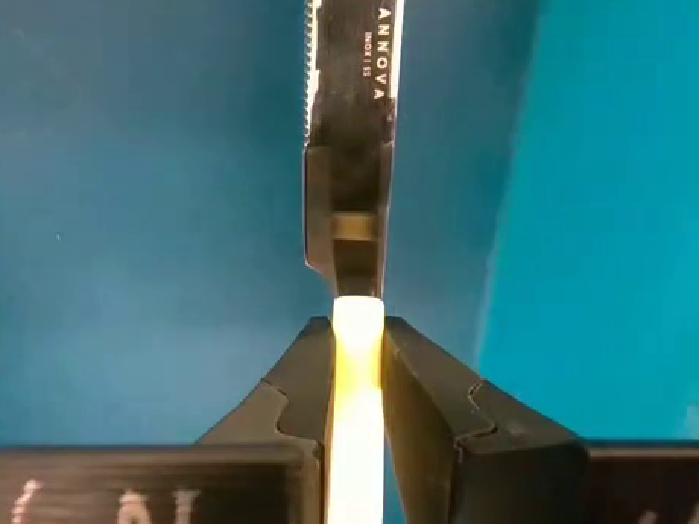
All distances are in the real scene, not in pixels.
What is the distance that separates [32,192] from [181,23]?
0.05m

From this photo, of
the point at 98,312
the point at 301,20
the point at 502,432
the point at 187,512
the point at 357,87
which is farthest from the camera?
the point at 98,312

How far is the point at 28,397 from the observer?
139 millimetres

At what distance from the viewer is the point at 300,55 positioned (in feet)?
0.37

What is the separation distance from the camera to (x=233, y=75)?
0.11 meters

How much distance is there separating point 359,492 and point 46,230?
0.10 metres

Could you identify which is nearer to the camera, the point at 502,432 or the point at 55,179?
the point at 502,432

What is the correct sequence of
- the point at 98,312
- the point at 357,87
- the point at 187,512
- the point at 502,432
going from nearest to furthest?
the point at 187,512 < the point at 502,432 < the point at 357,87 < the point at 98,312

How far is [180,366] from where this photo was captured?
14.2 centimetres

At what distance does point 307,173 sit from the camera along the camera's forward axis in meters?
0.09

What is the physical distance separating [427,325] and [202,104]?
0.09m

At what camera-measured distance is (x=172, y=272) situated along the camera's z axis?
0.423ft

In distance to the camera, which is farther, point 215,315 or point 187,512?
point 215,315

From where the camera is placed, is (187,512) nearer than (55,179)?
Yes

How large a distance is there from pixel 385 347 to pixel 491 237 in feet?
0.18

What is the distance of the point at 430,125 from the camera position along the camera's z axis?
123mm

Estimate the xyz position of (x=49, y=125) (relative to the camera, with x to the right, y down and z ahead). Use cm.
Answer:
(-7.0, -3.2, 10.9)

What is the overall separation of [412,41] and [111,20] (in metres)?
0.07

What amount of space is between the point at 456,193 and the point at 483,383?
66mm

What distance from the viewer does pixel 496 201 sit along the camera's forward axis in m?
0.13

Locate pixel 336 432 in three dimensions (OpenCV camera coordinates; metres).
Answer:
(-0.003, 0.033, 0.097)

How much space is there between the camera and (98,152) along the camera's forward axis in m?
0.11

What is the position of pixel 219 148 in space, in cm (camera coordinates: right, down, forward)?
(-3.2, -2.8, 11.8)
